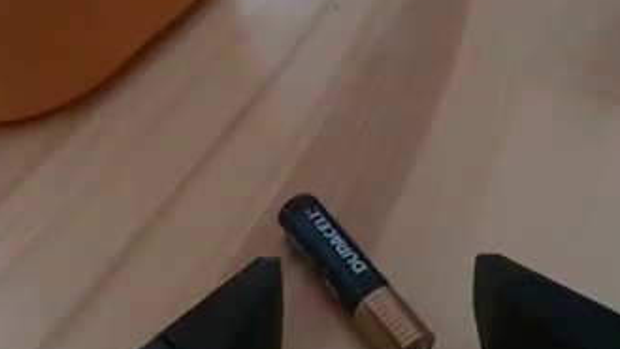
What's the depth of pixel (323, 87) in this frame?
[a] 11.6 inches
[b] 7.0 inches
[b]

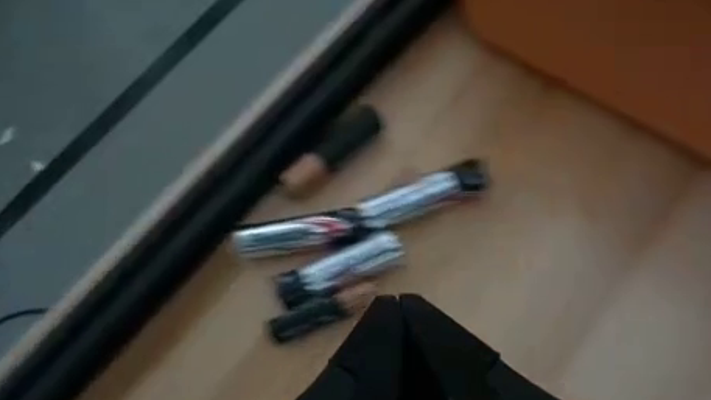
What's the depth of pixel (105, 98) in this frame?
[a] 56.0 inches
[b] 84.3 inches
[a]

